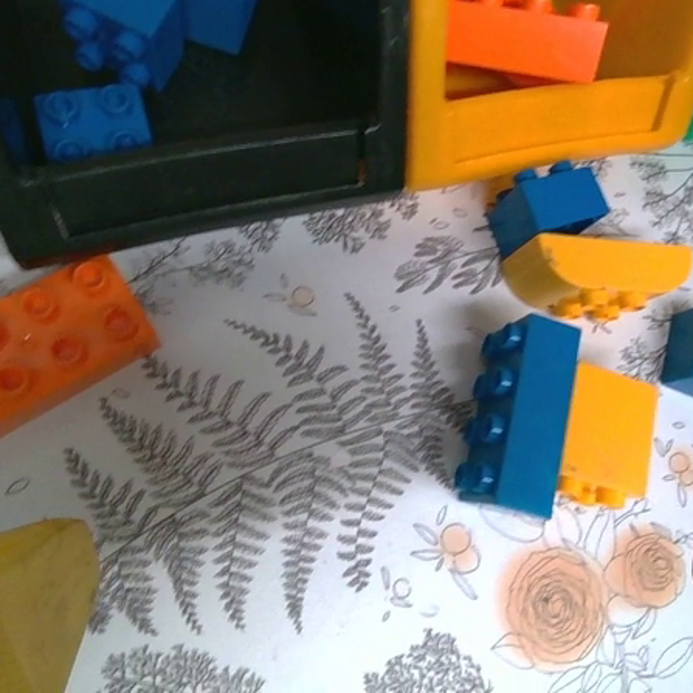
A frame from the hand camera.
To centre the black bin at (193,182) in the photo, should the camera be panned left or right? Left.
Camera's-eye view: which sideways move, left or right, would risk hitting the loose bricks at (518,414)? Right.
